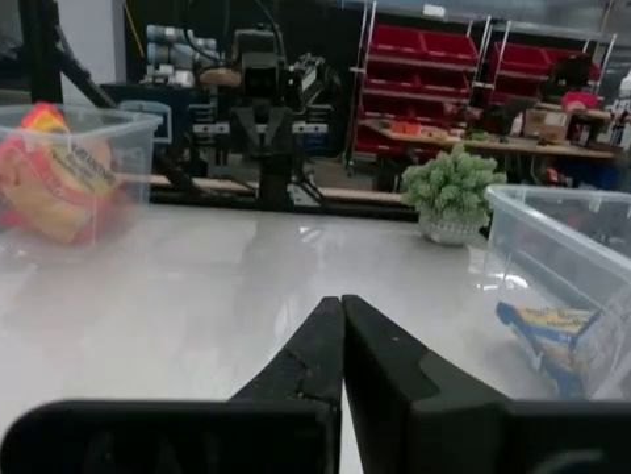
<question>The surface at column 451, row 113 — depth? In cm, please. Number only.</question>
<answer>340</answer>
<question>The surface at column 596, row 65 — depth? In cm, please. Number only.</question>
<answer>402</answer>
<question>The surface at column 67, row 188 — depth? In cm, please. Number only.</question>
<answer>45</answer>
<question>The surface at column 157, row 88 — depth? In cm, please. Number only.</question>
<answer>254</answer>
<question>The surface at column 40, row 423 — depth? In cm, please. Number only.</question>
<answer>3</answer>
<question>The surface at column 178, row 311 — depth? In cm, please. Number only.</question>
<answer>42</answer>
